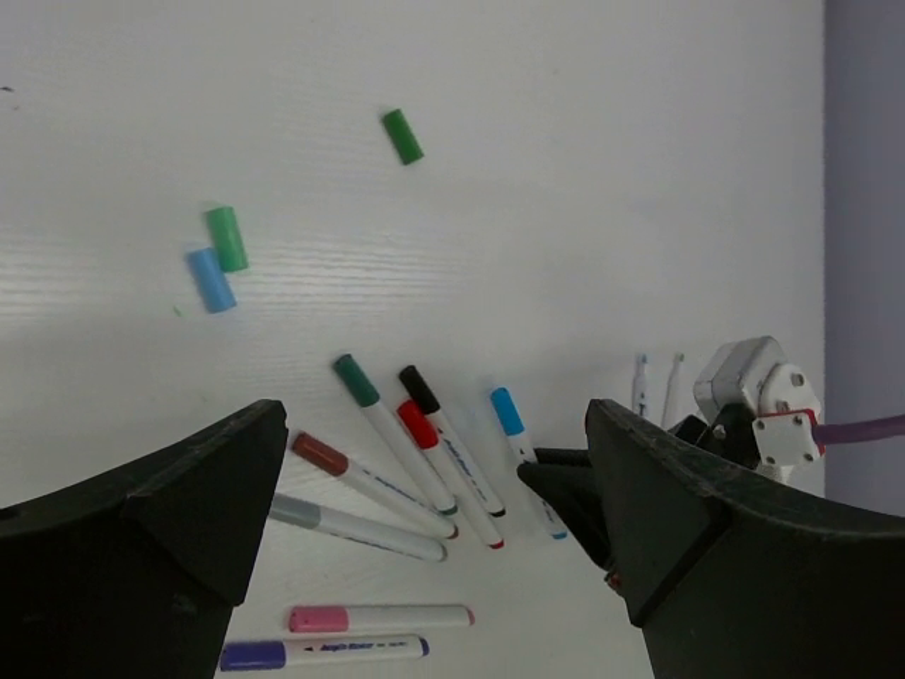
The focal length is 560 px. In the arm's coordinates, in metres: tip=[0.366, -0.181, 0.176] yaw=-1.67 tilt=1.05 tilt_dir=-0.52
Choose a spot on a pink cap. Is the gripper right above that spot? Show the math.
Pink cap: at (306, 618)
Where the gripper would land: (262, 388)
Error right in the picture ~ 0.022 m
Error up in the picture ~ -0.123 m
Picture right, in the arm's axes = (cos(yaw), sin(yaw)) = (cos(-1.67), sin(-1.67)) = (-0.099, -0.995)
Picture up, in the arm's axes = (-sin(yaw), cos(yaw)) = (0.995, -0.099)
Move = error right * picture right + error up * picture up = 0.022 * (-0.099, -0.995) + (-0.123) * (0.995, -0.099) = (-0.125, -0.010) m
New position = tip + move = (0.366, -0.181) + (-0.125, -0.010) = (0.241, -0.191) m
Length of the move = sqrt((-0.125)**2 + (-0.010)**2) = 0.125 m
Lined up (within 0.02 m)? 0.125 >= 0.02, so no
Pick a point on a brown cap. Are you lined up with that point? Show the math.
Brown cap: at (316, 451)
Where the gripper would land: (262, 388)
Error right in the picture ~ 0.027 m
Error up in the picture ~ -0.035 m
Picture right, in the arm's axes = (cos(yaw), sin(yaw)) = (cos(-1.67), sin(-1.67)) = (-0.099, -0.995)
Picture up, in the arm's axes = (-sin(yaw), cos(yaw)) = (0.995, -0.099)
Move = error right * picture right + error up * picture up = 0.027 * (-0.099, -0.995) + (-0.035) * (0.995, -0.099) = (-0.037, -0.023) m
New position = tip + move = (0.366, -0.181) + (-0.037, -0.023) = (0.329, -0.204) m
Length of the move = sqrt((-0.037)**2 + (-0.023)**2) = 0.044 m
Lined up (within 0.02 m)? 0.044 >= 0.02, so no
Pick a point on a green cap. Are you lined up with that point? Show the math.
Green cap: at (347, 368)
Where the gripper would land: (262, 388)
Error right in the picture ~ 0.044 m
Error up in the picture ~ 0.009 m
Picture right, in the arm's axes = (cos(yaw), sin(yaw)) = (cos(-1.67), sin(-1.67)) = (-0.099, -0.995)
Picture up, in the arm's axes = (-sin(yaw), cos(yaw)) = (0.995, -0.099)
Move = error right * picture right + error up * picture up = 0.044 * (-0.099, -0.995) + 0.009 * (0.995, -0.099) = (0.005, -0.045) m
New position = tip + move = (0.366, -0.181) + (0.005, -0.045) = (0.371, -0.226) m
Length of the move = sqrt(0.005**2 + (-0.045)**2) = 0.045 m
Lined up (within 0.02 m)? 0.045 >= 0.02, so no
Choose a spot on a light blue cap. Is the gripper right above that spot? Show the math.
Light blue cap: at (501, 399)
Where the gripper would land: (262, 388)
Error right in the picture ~ 0.148 m
Error up in the picture ~ -0.012 m
Picture right, in the arm's axes = (cos(yaw), sin(yaw)) = (cos(-1.67), sin(-1.67)) = (-0.099, -0.995)
Picture up, in the arm's axes = (-sin(yaw), cos(yaw)) = (0.995, -0.099)
Move = error right * picture right + error up * picture up = 0.148 * (-0.099, -0.995) + (-0.012) * (0.995, -0.099) = (-0.027, -0.146) m
New position = tip + move = (0.366, -0.181) + (-0.027, -0.146) = (0.339, -0.327) m
Length of the move = sqrt((-0.027)**2 + (-0.146)**2) = 0.148 m
Lined up (within 0.02 m)? 0.148 >= 0.02, so no
